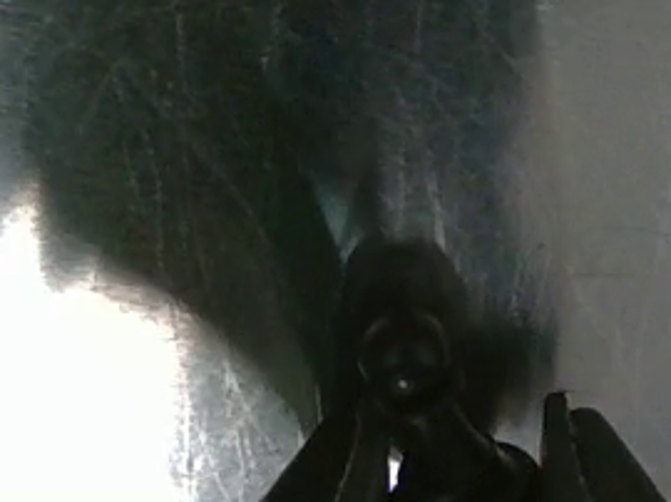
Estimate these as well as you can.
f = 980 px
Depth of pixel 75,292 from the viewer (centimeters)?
8.9

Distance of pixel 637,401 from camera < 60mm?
No

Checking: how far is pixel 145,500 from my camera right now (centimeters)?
10.2

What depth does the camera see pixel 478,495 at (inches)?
3.0

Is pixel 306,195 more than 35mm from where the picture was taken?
Yes

